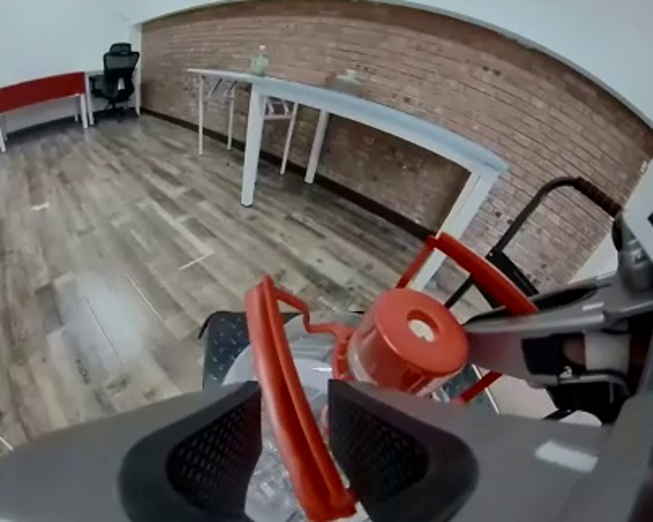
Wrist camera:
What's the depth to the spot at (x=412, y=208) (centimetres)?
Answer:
170.9 cm
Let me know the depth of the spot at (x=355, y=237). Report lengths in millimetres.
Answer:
1534 mm
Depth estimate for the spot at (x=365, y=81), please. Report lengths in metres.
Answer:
1.454 m
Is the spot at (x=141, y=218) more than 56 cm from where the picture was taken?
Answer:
yes
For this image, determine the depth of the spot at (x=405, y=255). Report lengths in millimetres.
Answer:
1546 mm
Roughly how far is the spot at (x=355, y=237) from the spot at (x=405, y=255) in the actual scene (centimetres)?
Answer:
34.3 cm
